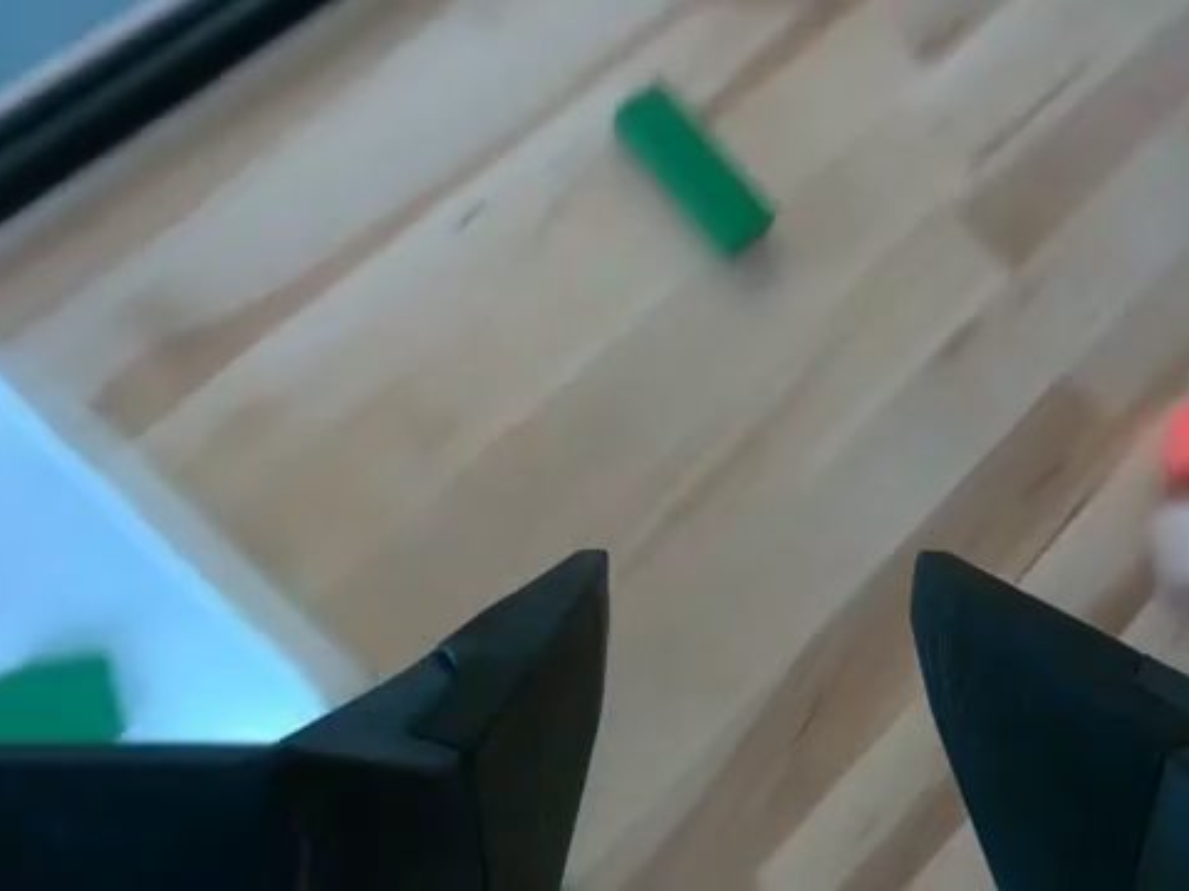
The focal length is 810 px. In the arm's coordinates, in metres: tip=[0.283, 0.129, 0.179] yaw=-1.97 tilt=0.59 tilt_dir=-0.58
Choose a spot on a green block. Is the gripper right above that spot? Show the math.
Green block: pixel (28, 701)
Spot straight below the gripper: (668, 622)
Error right in the image ≈ -0.199 m
Error up in the image ≈ -0.025 m
Image right, in the arm's axes = (cos(yaw), sin(yaw)) = (cos(-1.97), sin(-1.97)) = (-0.389, -0.921)
Image up, in the arm's axes = (-sin(yaw), cos(yaw)) = (0.921, -0.389)
Move = error right × image right + error up × image up = -0.199 × (-0.389, -0.921) + (-0.025) × (0.921, -0.389) = (0.054, 0.193) m
New position = tip + move = (0.283, 0.129) + (0.054, 0.193) = (0.337, 0.322) m
Length of the move = √(0.054² + 0.193²) = 0.200 m
Lined up (within 0.02 m)? 0.200 ≥ 0.02, so no
